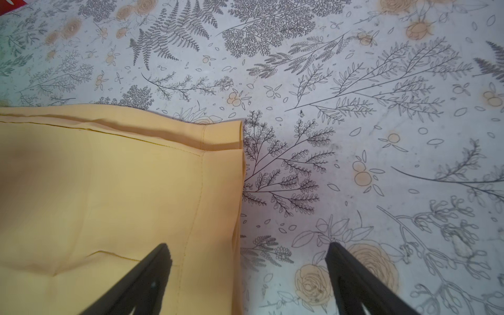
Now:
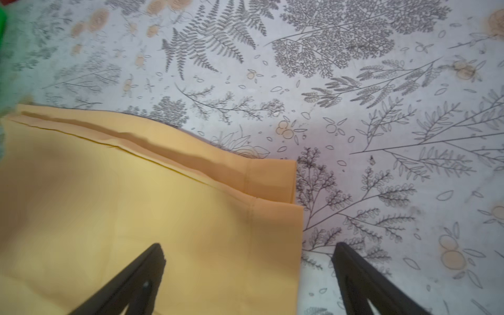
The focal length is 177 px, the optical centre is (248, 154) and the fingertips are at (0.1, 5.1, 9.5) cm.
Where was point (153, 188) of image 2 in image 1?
[121, 159]
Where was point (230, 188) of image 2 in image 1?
[185, 146]
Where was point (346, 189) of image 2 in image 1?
[283, 138]
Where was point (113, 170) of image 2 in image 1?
[84, 150]
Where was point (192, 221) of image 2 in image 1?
[156, 181]
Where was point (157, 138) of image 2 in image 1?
[126, 119]
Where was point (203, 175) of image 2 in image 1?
[163, 139]
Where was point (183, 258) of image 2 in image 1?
[146, 213]
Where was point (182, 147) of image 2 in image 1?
[147, 124]
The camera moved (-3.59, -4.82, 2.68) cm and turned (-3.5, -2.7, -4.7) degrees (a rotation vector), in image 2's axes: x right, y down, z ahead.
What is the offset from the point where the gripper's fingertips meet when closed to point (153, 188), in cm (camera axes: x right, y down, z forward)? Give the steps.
Match in image 1: (121, 159)
Lens distortion: small
Corrected for the turn = (121, 159) rotated by (3.5, 2.7, 4.7) degrees = (133, 138)
Parallax in y = 138 - 188 = -50 px
Pixels from centre = 138 - 154 = -16 px
Depth = (focal length · move down - pixels from centre · move ahead) / parallax = (177 · (-4.82) - (-16) · 2.68) / (-50) = (-853.14 - (-42.88)) / (-50) = -810.26 / (-50) = 16.2 cm
Right of the camera ≈ -8.8 cm
Down from the camera ≈ 2.9 cm
Offset = (right, down, depth) - fingertips = (-8.8, 2.9, 16.2) - (0.1, 5.1, 9.5) = (-8.9, -2.2, 6.7) cm
If I closed now, would that point be between the fingertips? no
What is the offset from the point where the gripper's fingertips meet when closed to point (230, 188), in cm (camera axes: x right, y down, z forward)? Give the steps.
Match in image 1: (185, 146)
Lens distortion: small
Corrected for the turn = (185, 146) rotated by (3.5, 2.7, 4.7) degrees = (195, 131)
Parallax in y = 131 - 188 = -57 px
Pixels from centre = 131 - 154 = -23 px
Depth = (focal length · move down - pixels from centre · move ahead) / parallax = (177 · (-4.82) - (-23) · 2.68) / (-57) = (-853.14 - (-61.64)) / (-57) = -791.5 / (-57) = 13.9 cm
Right of the camera ≈ -1.4 cm
Down from the camera ≈ 2.5 cm
Offset = (right, down, depth) - fingertips = (-1.4, 2.5, 13.9) - (0.1, 5.1, 9.5) = (-1.5, -2.6, 4.4) cm
If I closed now, would that point be between the fingertips? no
